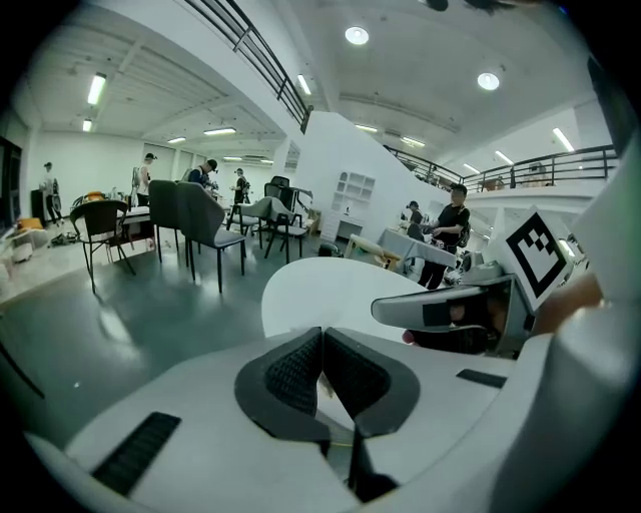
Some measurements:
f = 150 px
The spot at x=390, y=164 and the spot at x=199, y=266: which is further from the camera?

The spot at x=390, y=164.

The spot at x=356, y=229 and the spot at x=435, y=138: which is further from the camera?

The spot at x=435, y=138.

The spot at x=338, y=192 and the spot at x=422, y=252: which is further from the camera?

The spot at x=338, y=192.

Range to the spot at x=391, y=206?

Around 3.91m.

